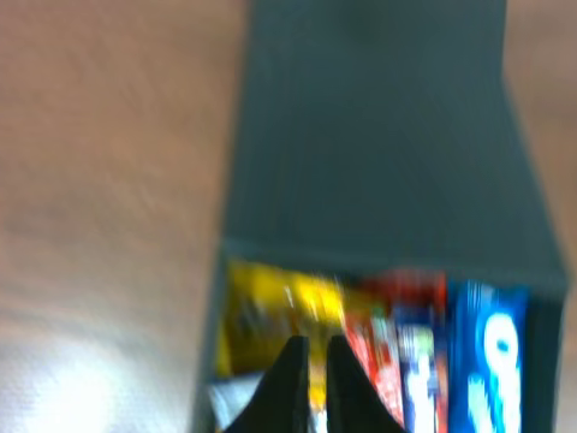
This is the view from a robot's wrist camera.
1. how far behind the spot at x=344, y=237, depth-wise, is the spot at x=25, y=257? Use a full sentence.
From the viewpoint, the spot at x=25, y=257 is farther than the spot at x=344, y=237 by approximately 45 mm.
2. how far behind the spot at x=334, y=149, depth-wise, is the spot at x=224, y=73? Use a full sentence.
From the viewpoint, the spot at x=224, y=73 is farther than the spot at x=334, y=149 by approximately 45 mm.
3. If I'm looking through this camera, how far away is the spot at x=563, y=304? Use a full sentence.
From the lens, the spot at x=563, y=304 is about 214 mm away.
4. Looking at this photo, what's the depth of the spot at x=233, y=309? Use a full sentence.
The spot at x=233, y=309 has a depth from the camera of 230 mm.
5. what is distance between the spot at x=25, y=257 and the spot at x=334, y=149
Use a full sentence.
In the real scene, the spot at x=25, y=257 and the spot at x=334, y=149 are separated by 190 mm, point to point.
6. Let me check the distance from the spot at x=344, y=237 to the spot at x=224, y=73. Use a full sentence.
The direct distance between the spot at x=344, y=237 and the spot at x=224, y=73 works out to 144 mm.
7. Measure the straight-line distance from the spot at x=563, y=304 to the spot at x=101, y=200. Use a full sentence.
A string stretched from the spot at x=563, y=304 to the spot at x=101, y=200 would measure 281 mm.
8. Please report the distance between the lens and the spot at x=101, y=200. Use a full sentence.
The spot at x=101, y=200 sits 245 mm from the camera.
